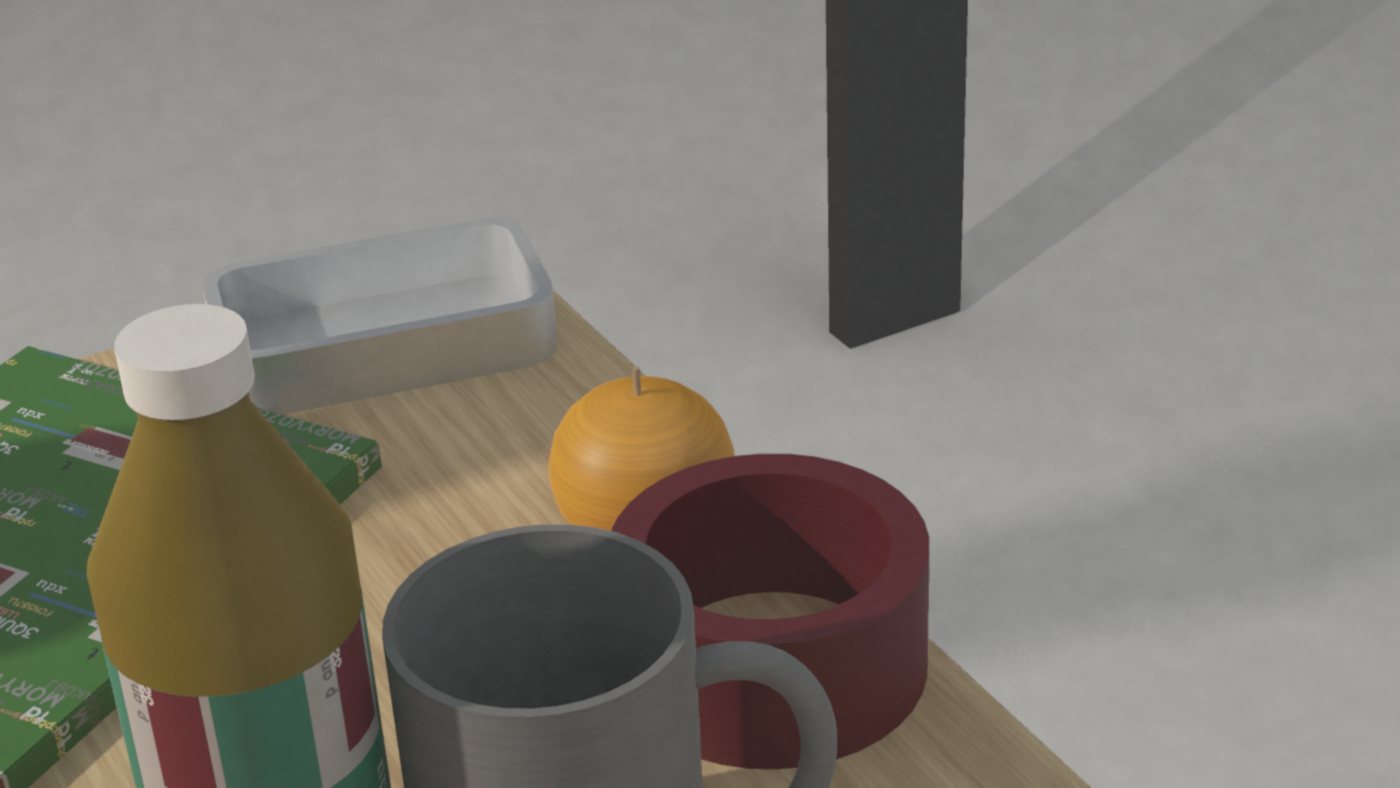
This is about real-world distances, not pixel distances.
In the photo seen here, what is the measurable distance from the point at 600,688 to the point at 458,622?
0.049 metres

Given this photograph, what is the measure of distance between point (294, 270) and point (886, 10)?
1407 mm

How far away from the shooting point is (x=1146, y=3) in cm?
318.2

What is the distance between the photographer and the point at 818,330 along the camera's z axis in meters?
2.462

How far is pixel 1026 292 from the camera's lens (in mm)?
2513

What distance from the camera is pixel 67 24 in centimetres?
327.5

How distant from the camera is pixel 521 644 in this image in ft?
2.080

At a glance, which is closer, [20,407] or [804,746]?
[804,746]

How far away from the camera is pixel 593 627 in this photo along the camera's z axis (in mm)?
631

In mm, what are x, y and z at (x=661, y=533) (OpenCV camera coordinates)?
(-12, 44, 719)

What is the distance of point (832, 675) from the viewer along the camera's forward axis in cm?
66.7

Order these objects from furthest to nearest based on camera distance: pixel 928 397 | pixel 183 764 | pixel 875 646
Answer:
pixel 928 397
pixel 875 646
pixel 183 764

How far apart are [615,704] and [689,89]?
2.492 m

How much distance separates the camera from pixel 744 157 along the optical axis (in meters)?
2.824

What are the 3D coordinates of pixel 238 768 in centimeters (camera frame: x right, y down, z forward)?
(-11.2, 9.1, 54.9)

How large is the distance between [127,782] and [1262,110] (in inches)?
94.85

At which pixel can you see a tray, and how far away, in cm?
(389,297), 93.0 cm

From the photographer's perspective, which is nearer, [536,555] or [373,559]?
[536,555]
